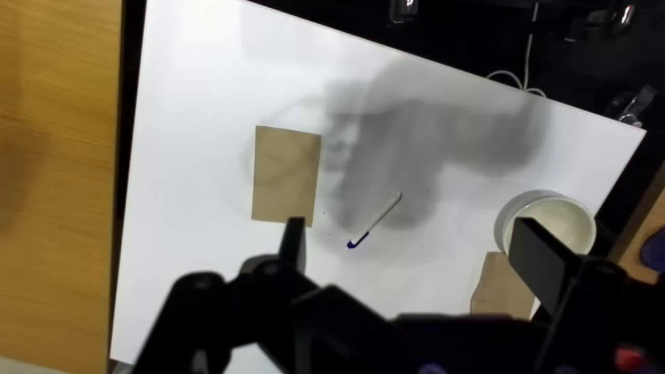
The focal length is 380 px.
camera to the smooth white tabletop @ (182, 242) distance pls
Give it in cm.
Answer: 68.3cm
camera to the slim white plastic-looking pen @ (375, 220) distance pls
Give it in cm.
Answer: 64.9cm
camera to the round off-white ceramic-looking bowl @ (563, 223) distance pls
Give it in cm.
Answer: 61.7cm
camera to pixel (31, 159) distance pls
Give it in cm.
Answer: 61.3cm
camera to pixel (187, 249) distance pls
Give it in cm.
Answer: 68.8cm
